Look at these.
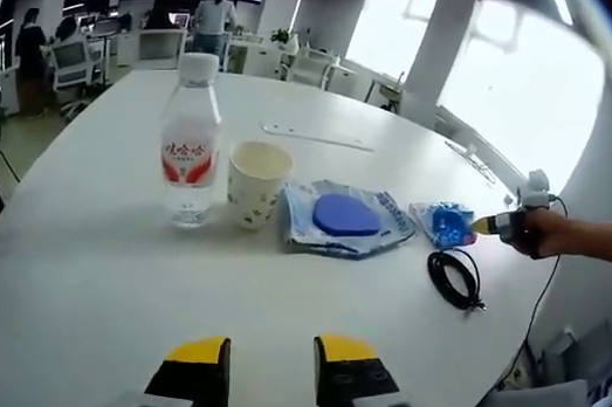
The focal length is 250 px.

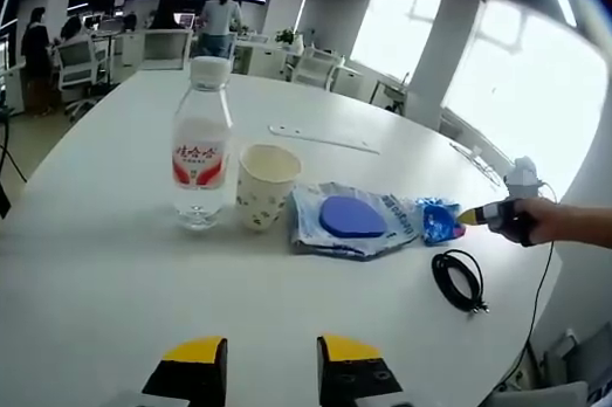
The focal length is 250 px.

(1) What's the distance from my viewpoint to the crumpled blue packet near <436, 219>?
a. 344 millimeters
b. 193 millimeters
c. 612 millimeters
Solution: a.
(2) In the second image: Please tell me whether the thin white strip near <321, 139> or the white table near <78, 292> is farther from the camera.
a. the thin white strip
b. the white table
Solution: a.
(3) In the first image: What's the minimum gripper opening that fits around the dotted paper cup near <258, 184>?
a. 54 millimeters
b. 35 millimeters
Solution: a.
